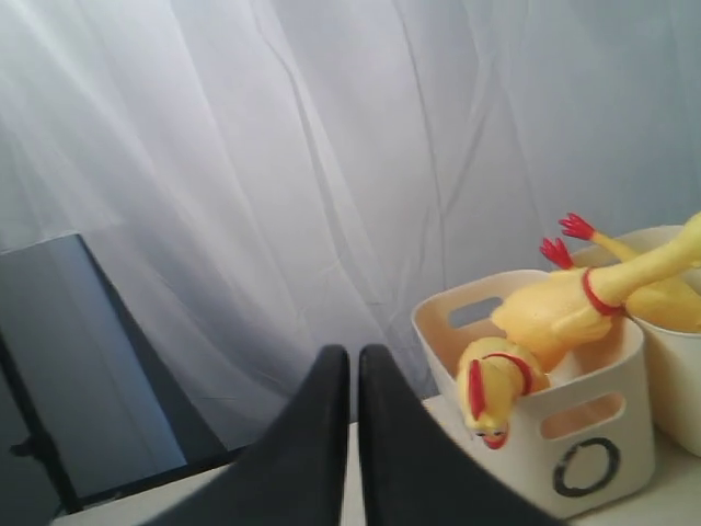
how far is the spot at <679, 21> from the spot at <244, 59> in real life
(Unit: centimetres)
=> ~60.7 centimetres.
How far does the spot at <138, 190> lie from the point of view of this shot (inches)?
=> ~31.5 inches.
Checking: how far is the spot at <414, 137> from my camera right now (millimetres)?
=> ~767 millimetres.
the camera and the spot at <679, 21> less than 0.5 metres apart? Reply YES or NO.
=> NO.
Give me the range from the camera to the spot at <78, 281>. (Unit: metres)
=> ~0.970 metres.
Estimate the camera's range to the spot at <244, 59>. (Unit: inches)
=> ~28.6 inches.
